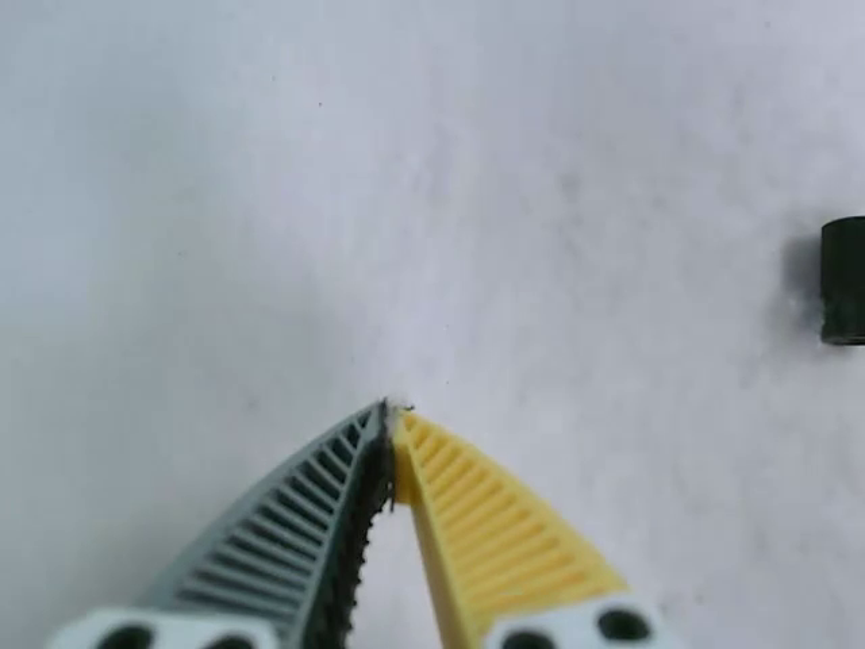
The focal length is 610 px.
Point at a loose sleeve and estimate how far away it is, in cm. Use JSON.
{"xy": [841, 283], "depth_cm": 16.5}
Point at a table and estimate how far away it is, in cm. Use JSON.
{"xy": [272, 203], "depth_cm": 19.8}
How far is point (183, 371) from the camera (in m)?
0.193
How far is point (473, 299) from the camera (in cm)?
18.7
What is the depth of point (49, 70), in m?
0.215
